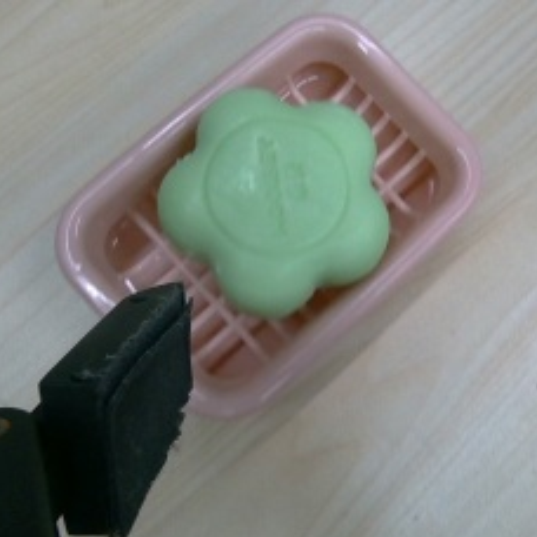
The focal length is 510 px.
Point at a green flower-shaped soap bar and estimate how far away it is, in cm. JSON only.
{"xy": [272, 208], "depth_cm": 13.5}
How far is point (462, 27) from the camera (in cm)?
20.3
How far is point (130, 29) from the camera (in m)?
0.193
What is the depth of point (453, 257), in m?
0.191
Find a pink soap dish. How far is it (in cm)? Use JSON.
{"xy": [321, 62], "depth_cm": 17.6}
